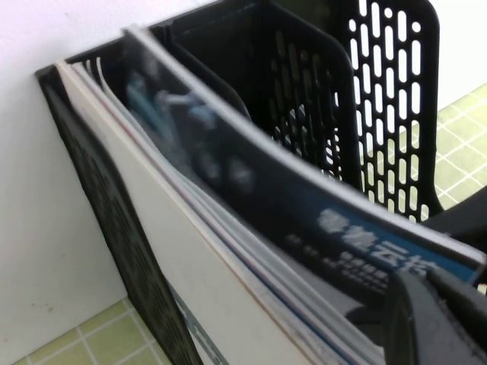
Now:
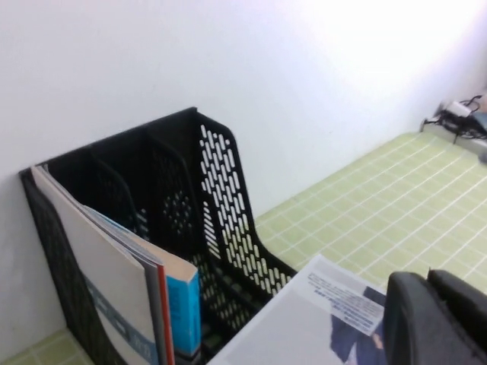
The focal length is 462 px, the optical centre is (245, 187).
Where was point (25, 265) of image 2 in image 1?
[63, 226]
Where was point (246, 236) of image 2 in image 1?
[410, 189]
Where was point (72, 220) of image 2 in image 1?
[152, 195]
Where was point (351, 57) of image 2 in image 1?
out of view
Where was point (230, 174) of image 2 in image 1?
[405, 87]
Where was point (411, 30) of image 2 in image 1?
out of view
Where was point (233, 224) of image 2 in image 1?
[388, 168]
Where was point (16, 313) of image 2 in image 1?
[54, 291]
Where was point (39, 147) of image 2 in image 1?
[74, 27]
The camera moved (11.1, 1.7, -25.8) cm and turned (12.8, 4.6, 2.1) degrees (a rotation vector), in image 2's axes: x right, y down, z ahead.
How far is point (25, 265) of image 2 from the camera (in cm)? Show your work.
Match in image 1: (63, 226)
Lens distortion: small
Corrected for the turn = (63, 226) rotated by (-12.8, -4.6, -2.1) degrees = (12, 345)
Disparity in y = 345 - 265 = 80 px
Pixels from centre = 345 - 187 = 158 px
Depth = (focal length * move down - pixels from centre * move ahead) / disparity = (462 * 1.7 - 158 * (-25.8)) / 80 = (785.4 - (-4076.4)) / 80 = 4861.8 / 80 = 60.8 cm
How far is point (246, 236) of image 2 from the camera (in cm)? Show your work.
Match in image 1: (410, 189)
Lens distortion: small
Corrected for the turn = (410, 189) rotated by (-12.8, -4.6, -2.1) degrees = (374, 287)
Disparity in x = 374 - 246 = 128 px
Pixels from centre = 374 - 245 = 129 px
Depth = (focal length * move right - pixels from centre * move ahead) / disparity = (462 * 11.1 - 129 * (-25.8)) / 128 = (5128.2 - (-3328.2)) / 128 = 8456.4 / 128 = 66.1 cm
